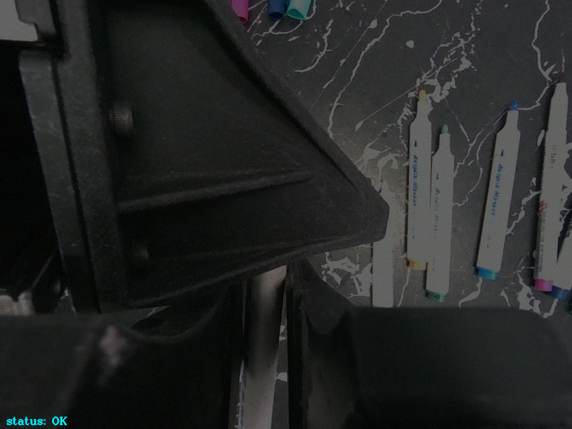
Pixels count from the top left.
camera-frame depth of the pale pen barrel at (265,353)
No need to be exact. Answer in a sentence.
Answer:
The camera sees the pale pen barrel at (265,353) at a depth of 120 mm.
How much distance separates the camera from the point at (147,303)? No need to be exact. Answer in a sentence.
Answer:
The camera sees the point at (147,303) at a depth of 75 mm.
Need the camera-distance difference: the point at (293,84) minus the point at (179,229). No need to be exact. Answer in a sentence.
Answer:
The distance from the camera to the point at (293,84) exceeds that to the point at (179,229) by 146 mm.
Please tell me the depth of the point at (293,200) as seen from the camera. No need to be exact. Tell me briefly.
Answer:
The point at (293,200) is at a depth of 92 mm.
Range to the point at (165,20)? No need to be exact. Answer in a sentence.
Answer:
The camera is separated from the point at (165,20) by 64 mm.
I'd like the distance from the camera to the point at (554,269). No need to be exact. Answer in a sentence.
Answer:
The distance from the camera to the point at (554,269) is 215 mm.
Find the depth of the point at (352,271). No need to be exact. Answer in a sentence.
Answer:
Along the camera's viewing axis, the point at (352,271) is 231 mm out.
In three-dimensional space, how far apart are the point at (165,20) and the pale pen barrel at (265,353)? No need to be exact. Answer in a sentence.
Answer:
distance from the point at (165,20) to the pale pen barrel at (265,353) is roughly 101 mm
